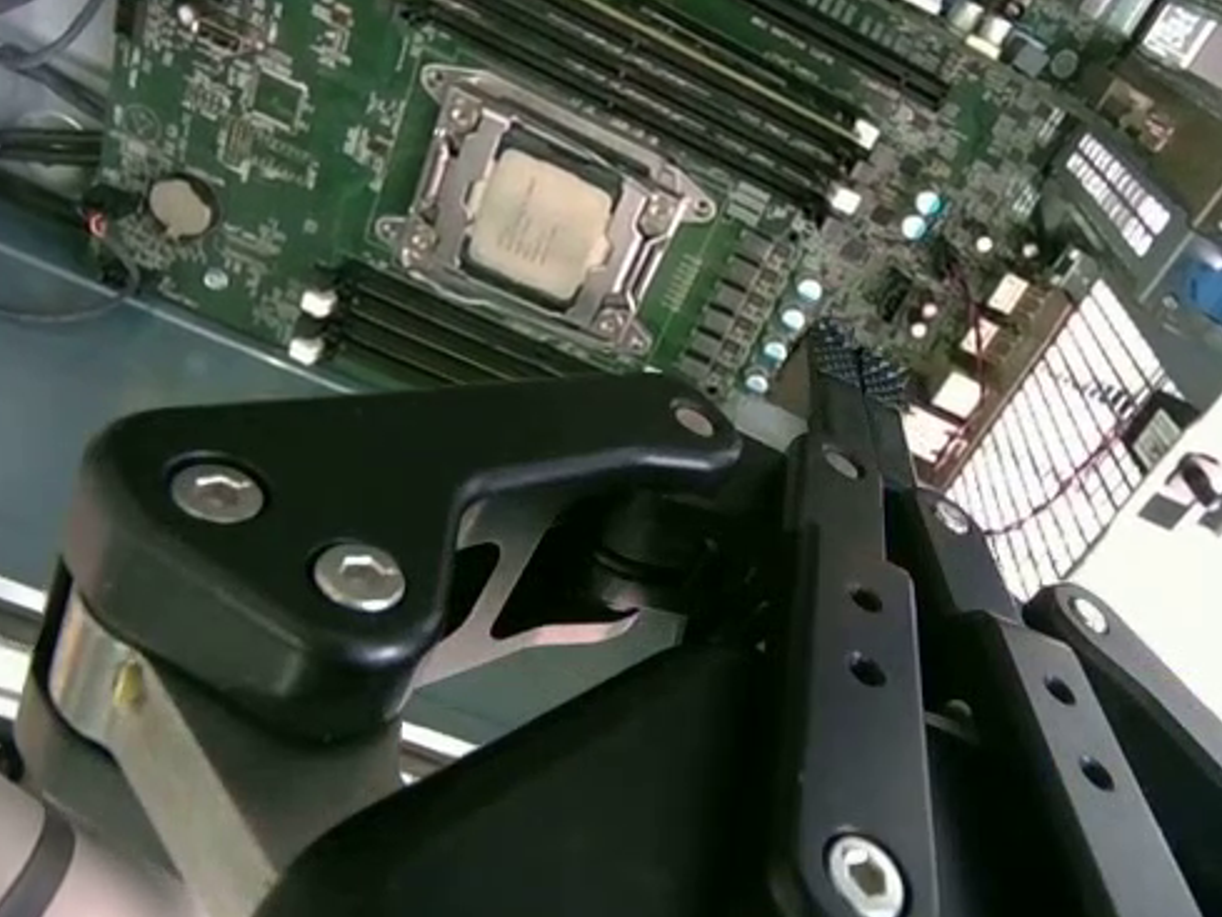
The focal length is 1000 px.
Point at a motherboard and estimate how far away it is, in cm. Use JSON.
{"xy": [471, 123], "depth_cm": 31.6}
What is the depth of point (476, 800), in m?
0.064
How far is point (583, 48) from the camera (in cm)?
30.5
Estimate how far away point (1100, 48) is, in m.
0.303
